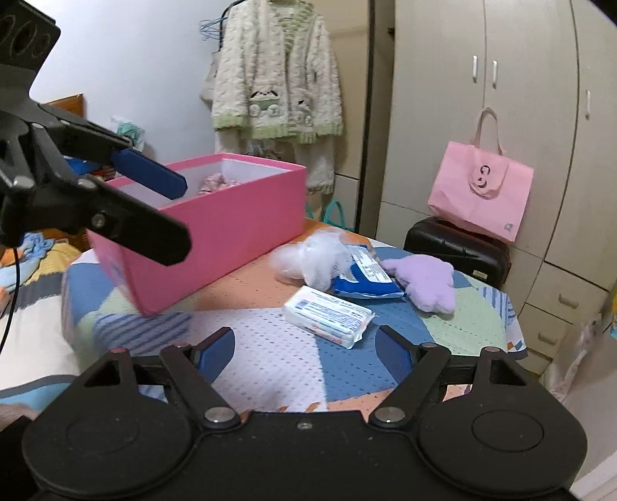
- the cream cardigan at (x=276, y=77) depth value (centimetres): 90.2
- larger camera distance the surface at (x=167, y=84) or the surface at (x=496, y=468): surface at (x=167, y=84)
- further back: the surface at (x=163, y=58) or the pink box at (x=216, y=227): surface at (x=163, y=58)
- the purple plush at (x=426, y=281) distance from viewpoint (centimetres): 30.2
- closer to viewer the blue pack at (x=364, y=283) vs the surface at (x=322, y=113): blue pack at (x=364, y=283)
